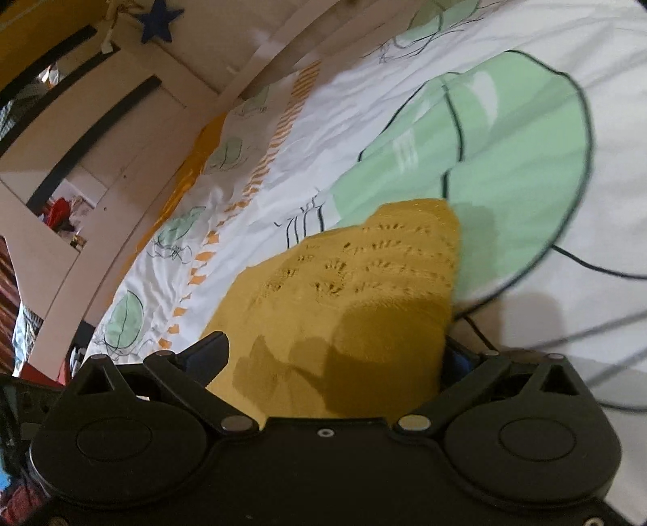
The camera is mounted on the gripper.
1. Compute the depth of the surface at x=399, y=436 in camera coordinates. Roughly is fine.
6 cm.
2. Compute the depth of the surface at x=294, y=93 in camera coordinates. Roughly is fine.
75 cm.
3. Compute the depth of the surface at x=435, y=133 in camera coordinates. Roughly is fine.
21 cm.
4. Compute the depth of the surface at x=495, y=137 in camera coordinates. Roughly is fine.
16 cm.
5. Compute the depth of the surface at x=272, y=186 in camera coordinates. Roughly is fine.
41 cm.
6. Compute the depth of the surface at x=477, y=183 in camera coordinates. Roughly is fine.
16 cm.
